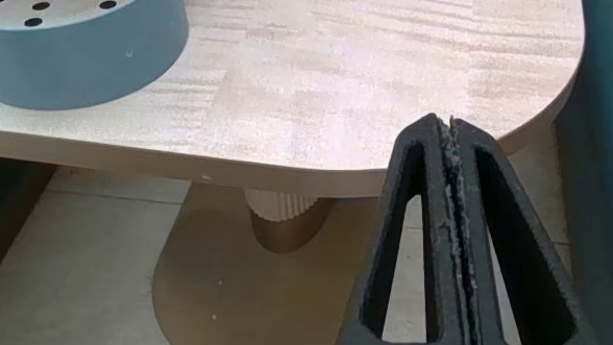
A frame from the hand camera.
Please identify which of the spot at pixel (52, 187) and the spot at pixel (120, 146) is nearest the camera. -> the spot at pixel (120, 146)
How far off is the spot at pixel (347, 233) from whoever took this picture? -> 109.0 centimetres
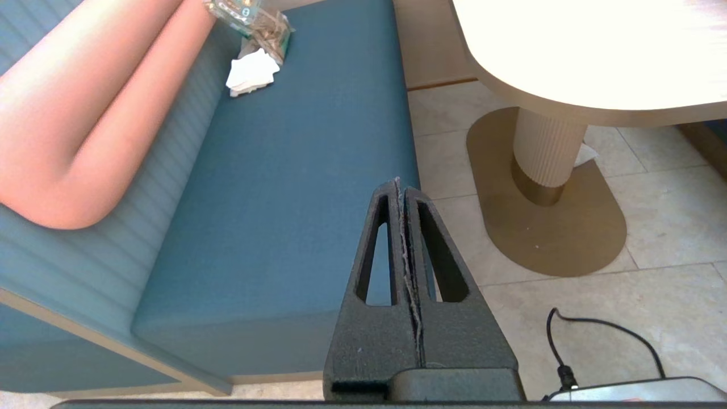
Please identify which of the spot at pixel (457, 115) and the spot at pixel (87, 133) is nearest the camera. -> the spot at pixel (87, 133)
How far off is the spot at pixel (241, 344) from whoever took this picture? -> 68.0 centimetres
